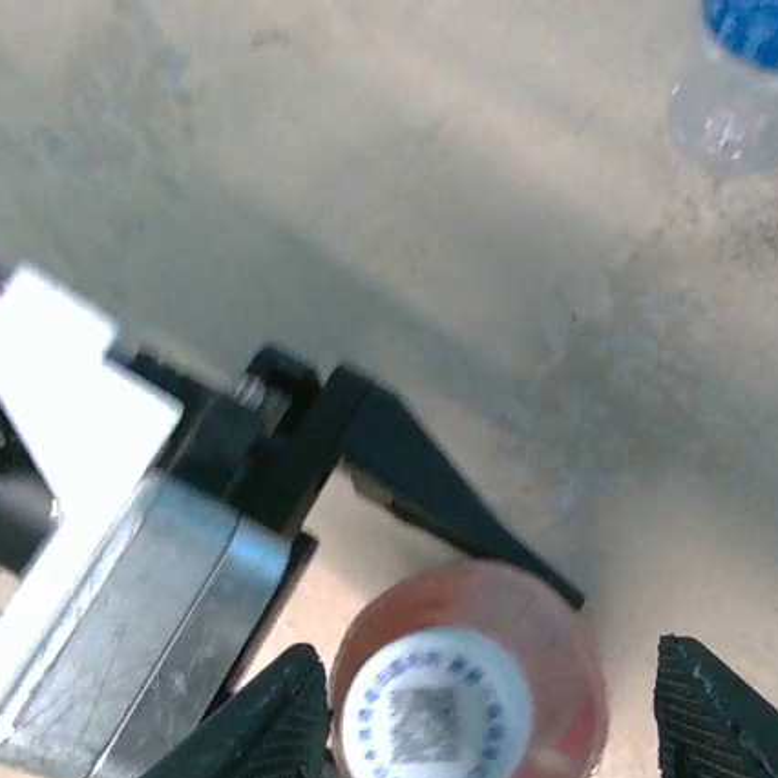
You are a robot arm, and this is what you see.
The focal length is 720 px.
1. When packing items in order from the camera's right side to its left side, would the gripper be packed after the blue-labelled bottle @ (760, 59)?
[A] yes
[B] no
A
2. Scanning sideways across the image, starting from which edge, left or right, would the blue-labelled bottle @ (760, 59) turn up sooner?
[A] left
[B] right
B
